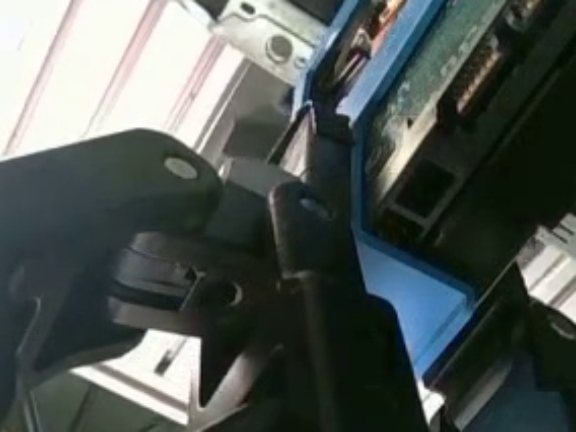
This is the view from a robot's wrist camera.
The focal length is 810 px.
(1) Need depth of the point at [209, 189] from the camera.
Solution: Looks like 11.1 cm.
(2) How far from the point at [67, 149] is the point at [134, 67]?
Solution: About 40.1 cm, straight-line.
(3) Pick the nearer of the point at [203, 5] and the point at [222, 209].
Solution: The point at [222, 209] is closest.
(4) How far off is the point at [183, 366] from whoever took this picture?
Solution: Close to 60.9 cm.
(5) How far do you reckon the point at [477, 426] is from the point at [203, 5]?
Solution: Estimated: 20.9 cm.
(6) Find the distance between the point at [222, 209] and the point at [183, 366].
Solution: Looks like 51.1 cm.
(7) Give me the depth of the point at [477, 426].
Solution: About 11.8 cm.
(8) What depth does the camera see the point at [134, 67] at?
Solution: Roughly 49.2 cm from the viewpoint.
